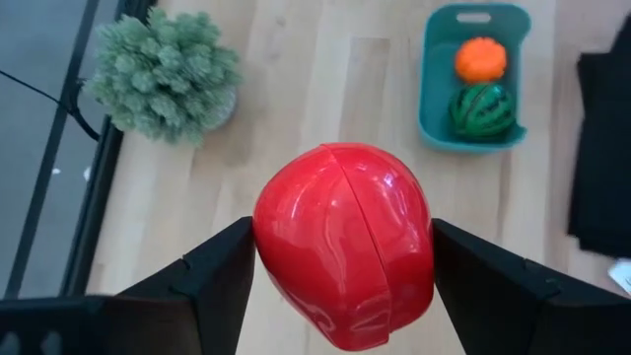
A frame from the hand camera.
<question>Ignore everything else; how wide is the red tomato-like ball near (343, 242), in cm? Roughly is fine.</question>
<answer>5 centimetres</answer>
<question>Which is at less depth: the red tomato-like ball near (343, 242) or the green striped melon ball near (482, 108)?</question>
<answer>The red tomato-like ball</answer>
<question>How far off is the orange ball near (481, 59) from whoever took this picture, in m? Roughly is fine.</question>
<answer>0.34 metres</answer>
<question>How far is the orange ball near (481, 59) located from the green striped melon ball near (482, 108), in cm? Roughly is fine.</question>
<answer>7 centimetres</answer>
